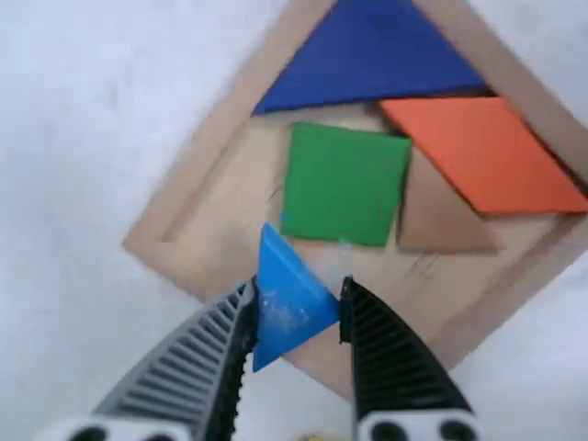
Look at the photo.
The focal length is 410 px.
Operator: Range to the small light-blue triangle at 288,298?
Robot: 114 mm
Operator: Range to the square wooden tray at 181,219?
Robot: 144 mm
Operator: Range to the green square at 345,184?
Robot: 131 mm
Operator: Range to the surface at 73,172?
Robot: 142 mm
Operator: Range to the tan triangle at 441,220?
Robot: 137 mm
Operator: Range to the surface at 364,392?
Robot: 83 mm
Operator: For this image, determine the depth of the orange parallelogram at 487,152.
Robot: 126 mm
